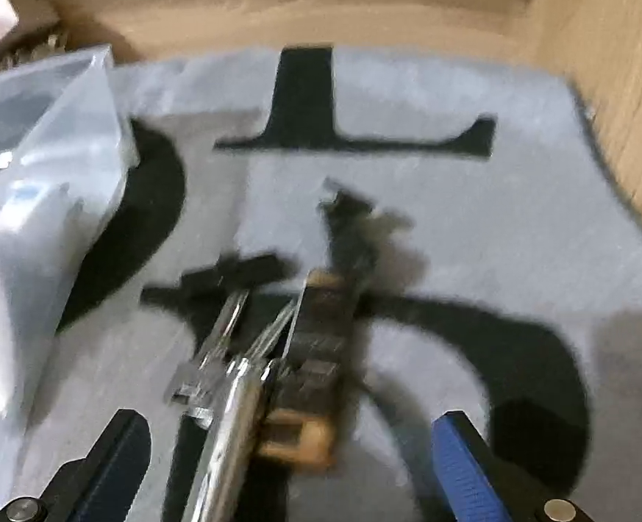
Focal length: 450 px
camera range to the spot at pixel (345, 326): 6.4in.
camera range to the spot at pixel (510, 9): 13.1in.
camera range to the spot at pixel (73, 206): 7.5in.
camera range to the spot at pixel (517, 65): 11.4in.
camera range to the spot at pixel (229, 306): 7.0in.
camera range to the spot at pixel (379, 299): 7.1in.
